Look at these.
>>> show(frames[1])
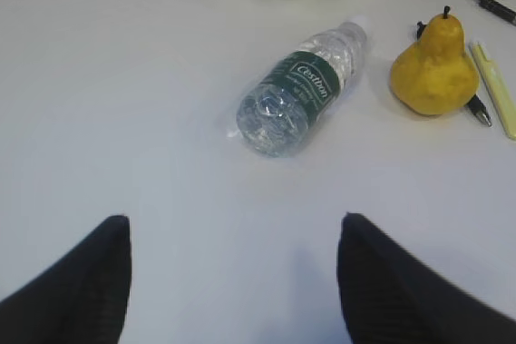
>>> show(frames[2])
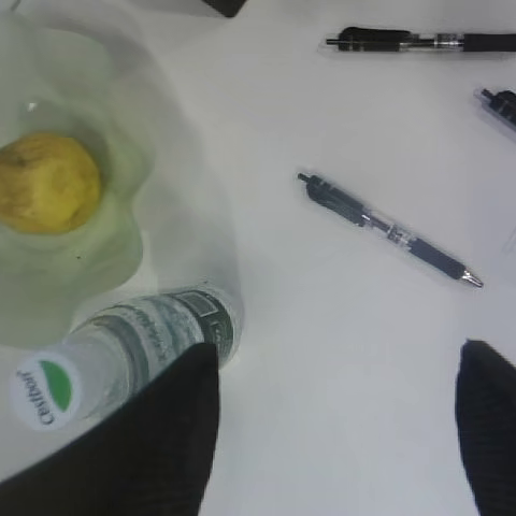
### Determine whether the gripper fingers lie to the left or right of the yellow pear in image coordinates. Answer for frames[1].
left

